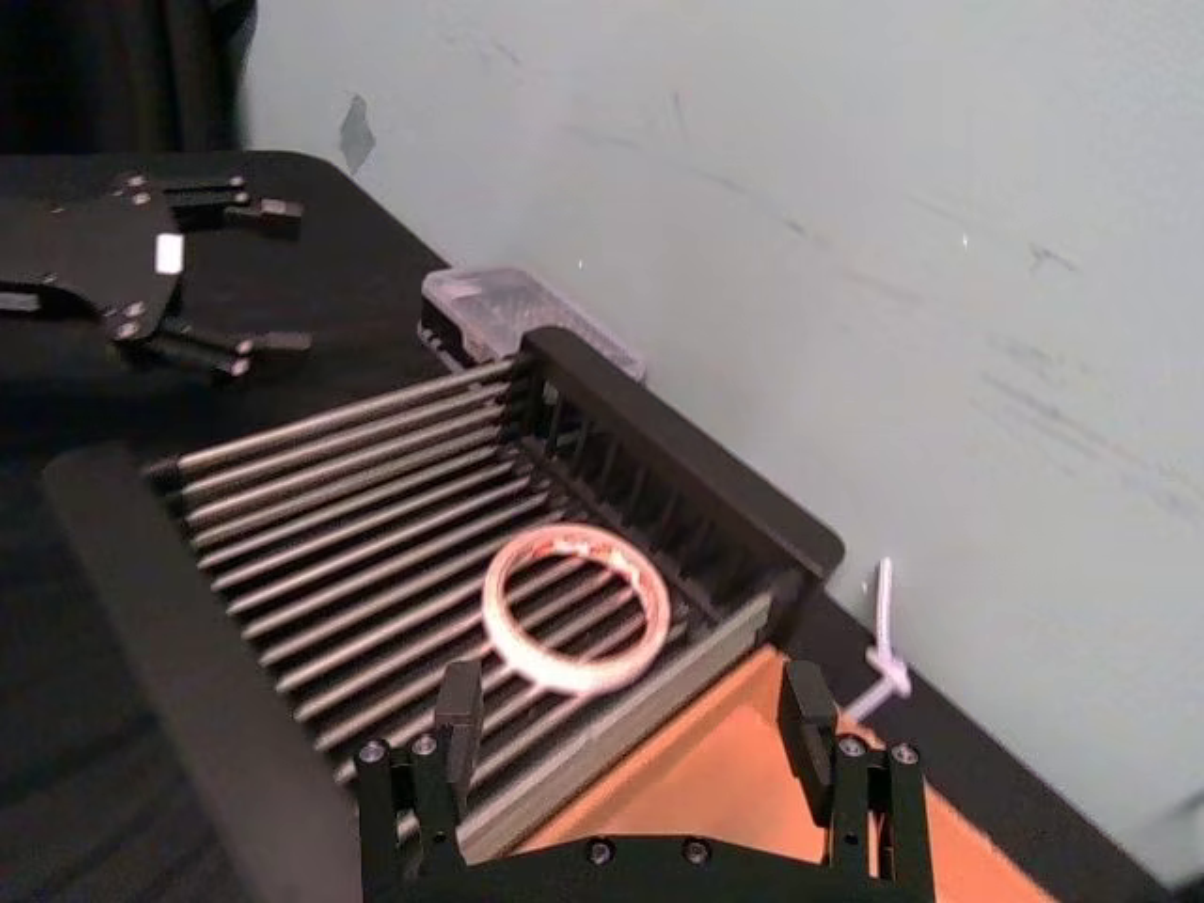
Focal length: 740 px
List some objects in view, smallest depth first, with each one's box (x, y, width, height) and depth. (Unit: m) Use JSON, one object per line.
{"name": "pink tape roll", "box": [482, 523, 188, 171], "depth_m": 0.329}
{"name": "black dish rack", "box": [47, 329, 796, 572], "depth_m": 0.348}
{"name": "clear plastic box", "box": [421, 267, 224, 115], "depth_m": 0.510}

